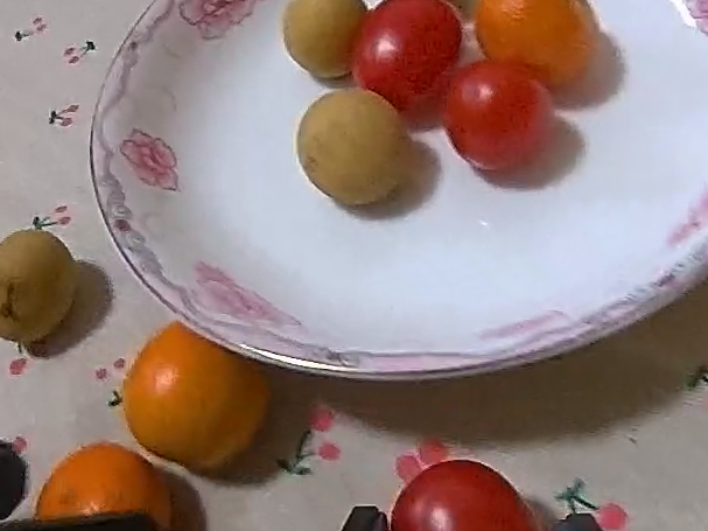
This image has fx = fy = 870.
> Suppose the image were accidentally flipped horizontally. Would the tan fruit seen at (352, 138) then show up to the right or left of the oval red tomato seen at (495, 106)?
Right
> Compared with the oval red tomato seen at (495, 106), does the orange citrus fruit seen at (197, 402) have more room between it and the photo's top edge?
Yes
> If you listed the objects in the order a Hebrew reader scans a line, which comes first, the tan fruit seen at (352, 138) or the orange citrus fruit seen at (197, 402)?
The tan fruit
> Put a dot at the midpoint of the orange citrus fruit seen at (197, 402) and the oval red tomato seen at (495, 106): is the oval red tomato seen at (495, 106) to the dot's right or left?
Right
> If a printer prints this photo starting from its bottom edge, which of the tan fruit seen at (352, 138) or the orange citrus fruit seen at (197, 402) gets printed first?
The orange citrus fruit
